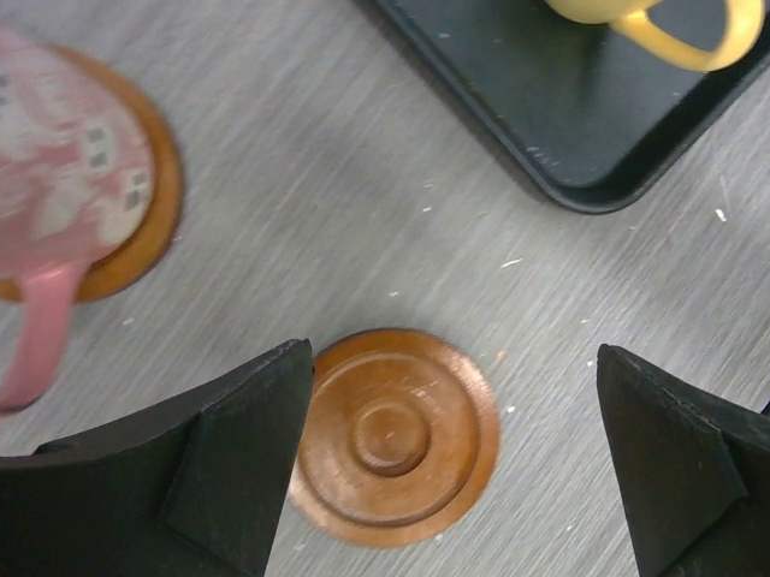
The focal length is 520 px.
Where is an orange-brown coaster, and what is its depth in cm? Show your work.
Position in the image: (396, 457)
Endpoints: (378, 545), (421, 332)
Size in the image = sqrt((421 - 378)^2 + (545 - 332)^2) = 217 px
True size ≈ 10.9 cm
Depth = focal length * true size / size in the image = 520 * 10.9 / 217 = 26.1 cm
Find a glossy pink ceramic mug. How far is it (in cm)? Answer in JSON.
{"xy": [52, 165], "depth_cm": 14.7}
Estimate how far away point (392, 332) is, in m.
0.25
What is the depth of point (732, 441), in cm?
7.8
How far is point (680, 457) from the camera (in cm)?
9.3
